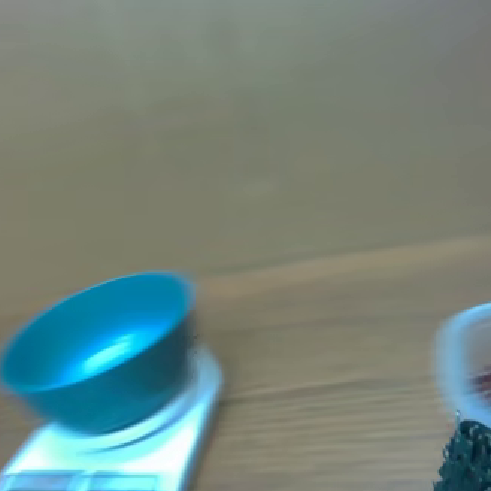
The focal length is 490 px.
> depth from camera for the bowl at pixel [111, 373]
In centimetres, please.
Estimated at 32.8 centimetres.
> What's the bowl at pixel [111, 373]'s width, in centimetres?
Somewhere near 13.3 centimetres.
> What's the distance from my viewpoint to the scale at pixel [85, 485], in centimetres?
It's about 35.0 centimetres away.
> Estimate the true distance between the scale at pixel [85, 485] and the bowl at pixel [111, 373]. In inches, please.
~3.6 inches
